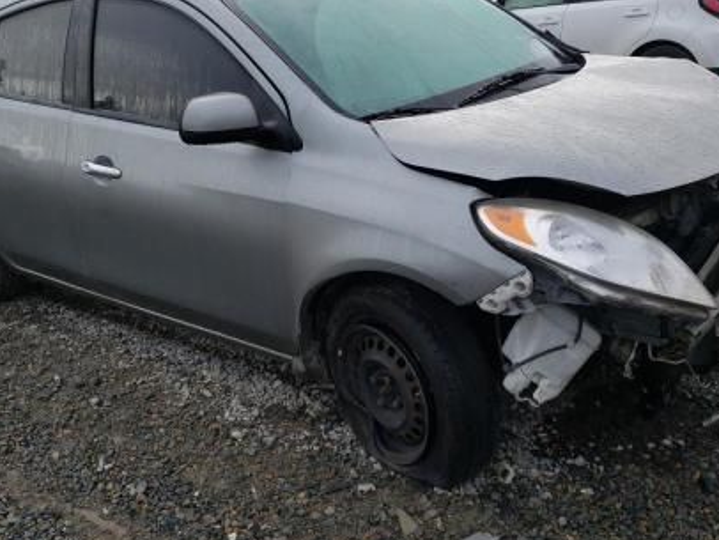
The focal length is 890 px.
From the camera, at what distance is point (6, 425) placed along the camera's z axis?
371cm

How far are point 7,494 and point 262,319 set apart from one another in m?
1.11

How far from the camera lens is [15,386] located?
4.04 m

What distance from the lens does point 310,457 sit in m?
3.32

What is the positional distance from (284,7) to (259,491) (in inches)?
70.7

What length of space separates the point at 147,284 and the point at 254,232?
736 mm

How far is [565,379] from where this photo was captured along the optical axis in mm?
2563

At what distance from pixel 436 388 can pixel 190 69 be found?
1.55 metres

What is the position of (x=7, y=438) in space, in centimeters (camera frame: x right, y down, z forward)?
(-143, 68, 362)

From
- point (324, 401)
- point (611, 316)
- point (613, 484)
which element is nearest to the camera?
point (611, 316)

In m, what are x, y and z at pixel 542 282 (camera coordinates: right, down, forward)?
(0.52, 0.03, 2.54)

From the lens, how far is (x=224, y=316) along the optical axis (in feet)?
11.2

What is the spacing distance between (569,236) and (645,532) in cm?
97

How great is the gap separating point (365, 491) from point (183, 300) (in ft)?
3.48

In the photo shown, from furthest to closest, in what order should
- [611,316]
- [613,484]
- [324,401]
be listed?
[324,401] → [613,484] → [611,316]

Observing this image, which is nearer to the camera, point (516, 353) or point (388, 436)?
point (516, 353)

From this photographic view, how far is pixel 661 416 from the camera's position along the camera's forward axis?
3.37 meters

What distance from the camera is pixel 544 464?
10.4 feet

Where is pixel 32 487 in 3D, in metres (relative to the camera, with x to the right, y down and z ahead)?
(-1.19, 0.79, 3.26)

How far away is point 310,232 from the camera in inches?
117

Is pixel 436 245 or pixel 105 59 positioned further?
pixel 105 59

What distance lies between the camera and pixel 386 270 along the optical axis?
278 cm

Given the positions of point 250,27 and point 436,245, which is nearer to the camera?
point 436,245
